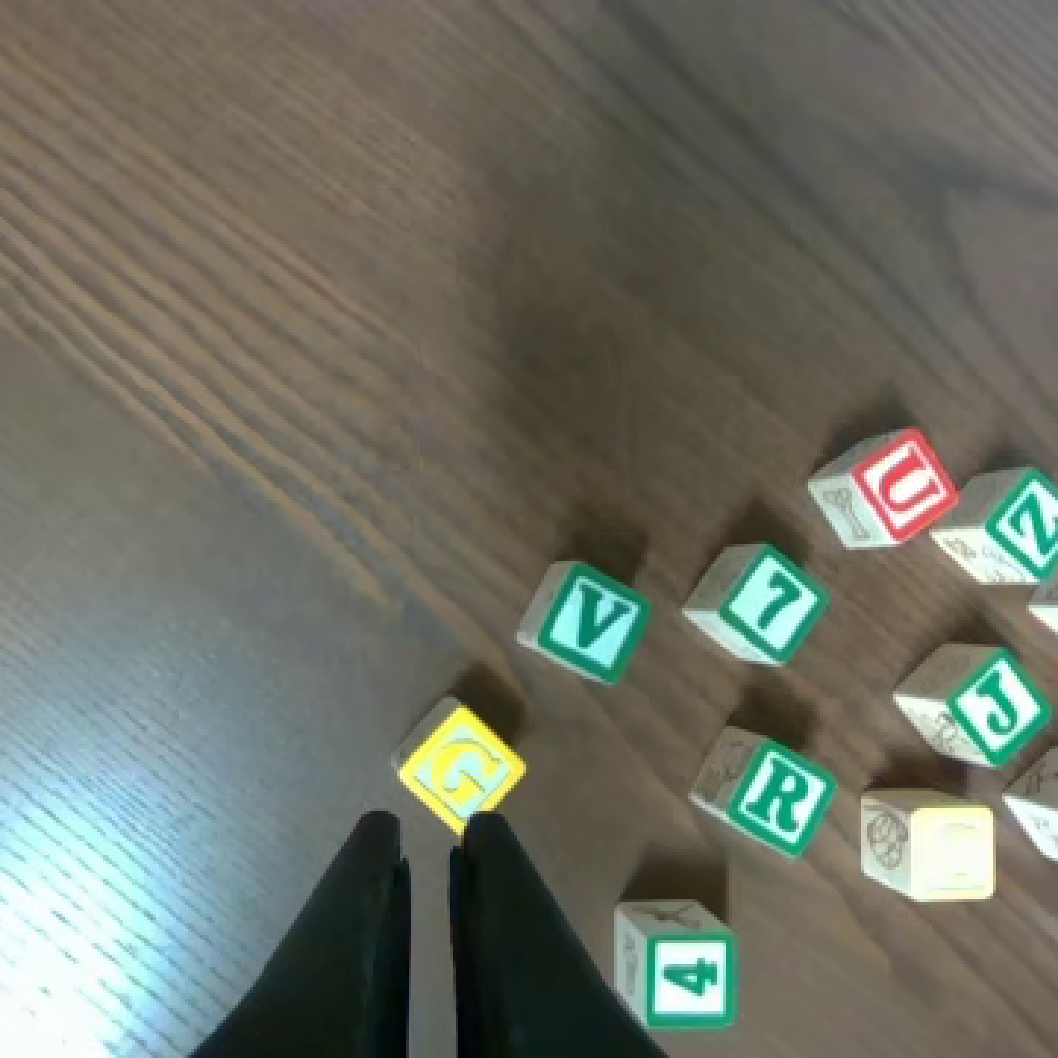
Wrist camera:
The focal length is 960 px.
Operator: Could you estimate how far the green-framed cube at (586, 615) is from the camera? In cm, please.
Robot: Approximately 30 centimeters
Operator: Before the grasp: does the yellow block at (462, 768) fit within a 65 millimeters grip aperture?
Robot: Yep
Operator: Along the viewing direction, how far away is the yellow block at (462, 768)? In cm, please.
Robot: Approximately 30 centimeters
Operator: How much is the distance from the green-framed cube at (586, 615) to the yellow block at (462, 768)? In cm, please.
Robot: Approximately 6 centimeters
